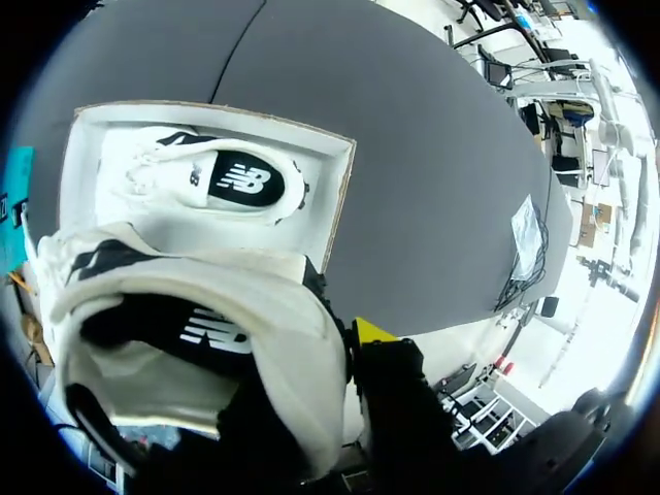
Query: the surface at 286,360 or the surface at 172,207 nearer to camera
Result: The surface at 286,360.
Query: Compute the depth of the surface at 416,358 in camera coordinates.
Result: 7.7 cm.
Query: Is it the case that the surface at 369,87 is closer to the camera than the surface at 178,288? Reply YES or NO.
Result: NO.
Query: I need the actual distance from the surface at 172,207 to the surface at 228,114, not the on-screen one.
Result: 10.7 cm.
